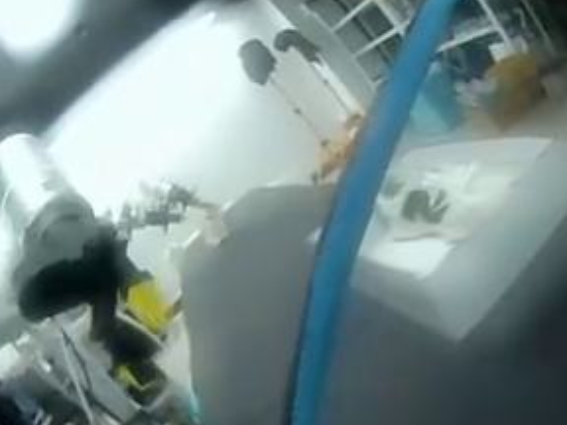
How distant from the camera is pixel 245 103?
4691 millimetres

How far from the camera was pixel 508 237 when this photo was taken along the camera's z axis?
0.437 meters

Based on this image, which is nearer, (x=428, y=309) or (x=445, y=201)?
(x=428, y=309)

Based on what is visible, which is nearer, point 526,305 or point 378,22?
point 526,305

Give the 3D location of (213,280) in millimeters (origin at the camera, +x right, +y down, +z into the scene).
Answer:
(-253, 240, 1474)

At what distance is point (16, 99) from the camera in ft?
12.923

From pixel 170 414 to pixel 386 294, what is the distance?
1.834 meters

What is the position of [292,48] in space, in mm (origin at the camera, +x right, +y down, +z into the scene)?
(86, -2017, 4792)

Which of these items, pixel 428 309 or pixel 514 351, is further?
pixel 428 309

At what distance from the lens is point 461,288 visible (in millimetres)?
423

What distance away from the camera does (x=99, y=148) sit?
4.267m

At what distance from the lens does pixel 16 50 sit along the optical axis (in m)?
3.465

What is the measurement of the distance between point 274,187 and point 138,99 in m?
2.929

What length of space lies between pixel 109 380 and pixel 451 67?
150.36 inches

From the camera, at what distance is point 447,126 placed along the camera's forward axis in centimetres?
361.5

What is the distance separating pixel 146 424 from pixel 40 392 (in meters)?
0.781

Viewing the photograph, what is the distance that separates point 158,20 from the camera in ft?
14.487
